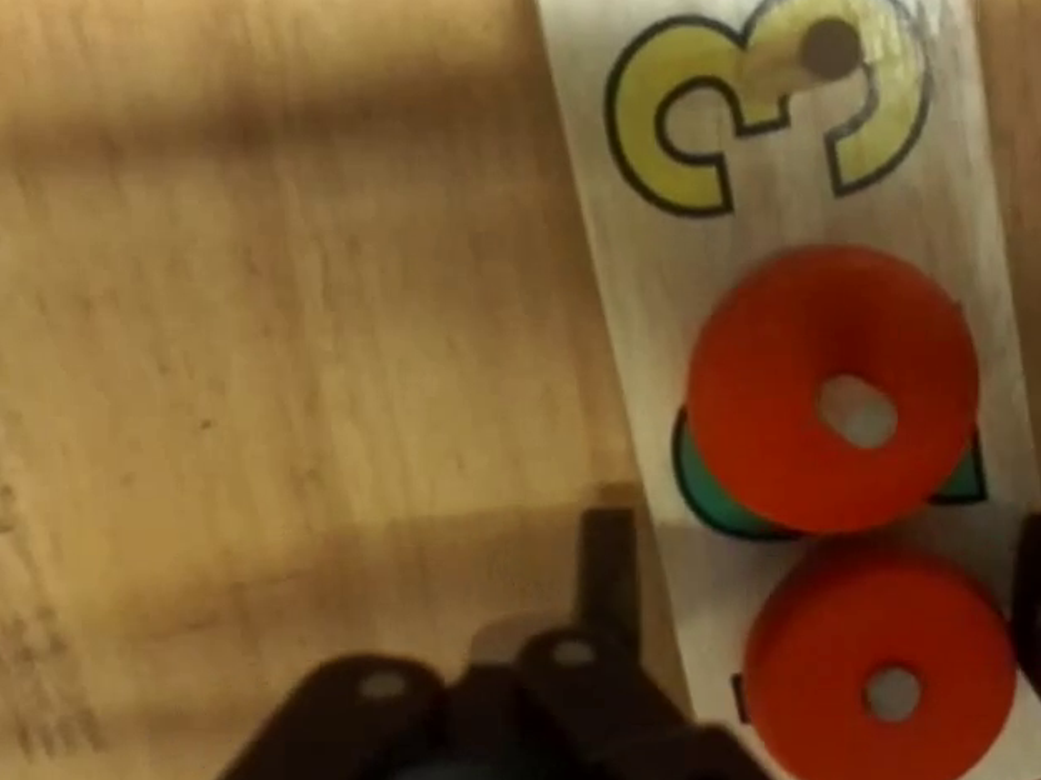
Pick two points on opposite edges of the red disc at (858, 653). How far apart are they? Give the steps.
Real span ≈ 3.5 cm
Endpoints: (785, 579), (972, 767)
Apparent span = √((972 − 785)² + (767 − 579)²) = 265 px
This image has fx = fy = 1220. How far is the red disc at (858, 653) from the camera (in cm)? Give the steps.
Distance from the camera = focal length × real span ÷ apparent span = 1220 × 3.5 ÷ 265 = 16.1 cm
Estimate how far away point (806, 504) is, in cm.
15.6
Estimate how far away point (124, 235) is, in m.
0.163
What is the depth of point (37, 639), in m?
0.175
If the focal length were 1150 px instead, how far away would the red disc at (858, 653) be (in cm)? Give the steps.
Distance from the camera = focal length × real span ÷ apparent span = 1150 × 3.5 ÷ 265 = 15.2 cm
